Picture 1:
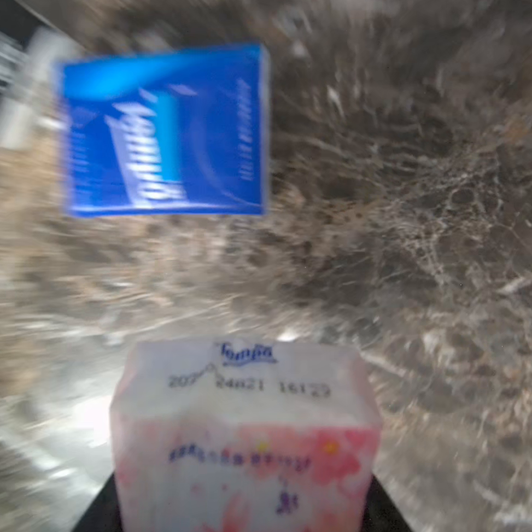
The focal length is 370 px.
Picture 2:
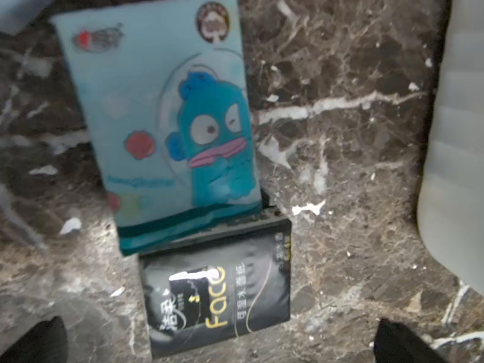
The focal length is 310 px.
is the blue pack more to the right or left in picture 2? Left.
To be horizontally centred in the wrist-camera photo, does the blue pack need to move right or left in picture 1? Right.
